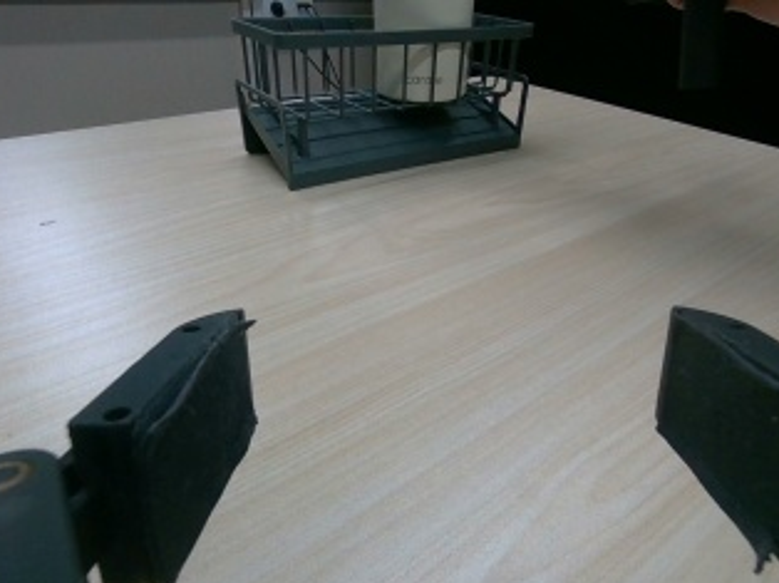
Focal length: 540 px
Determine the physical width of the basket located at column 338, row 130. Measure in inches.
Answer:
roughly 3.9 inches
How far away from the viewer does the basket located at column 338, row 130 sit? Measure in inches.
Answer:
roughly 17.6 inches
